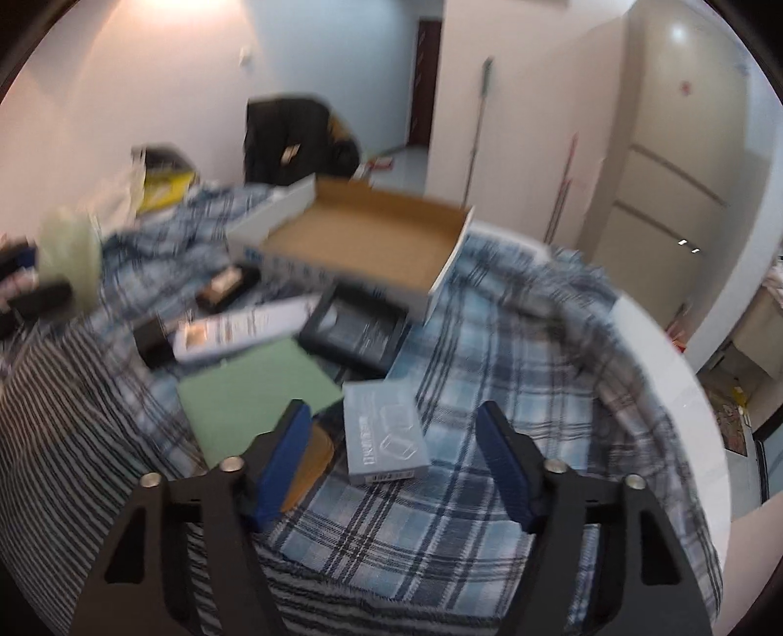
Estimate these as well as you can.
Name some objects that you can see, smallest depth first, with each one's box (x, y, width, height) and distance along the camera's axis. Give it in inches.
1. plaid cloth: [0, 187, 722, 449]; 5.2 in
2. green square board: [178, 339, 164, 129]; 6.2 in
3. light blue box: [343, 380, 87, 105]; 6.5 in
4. small black box: [299, 283, 110, 97]; 8.9 in
5. small black box: [196, 266, 64, 48]; 10.3 in
6. open cardboard box: [227, 177, 245, 145]; 13.5 in
7. yellow package: [137, 172, 59, 44]; 17.8 in
8. mop: [544, 134, 35, 111]; 42.2 in
9. black jacket: [245, 97, 115, 89]; 49.7 in

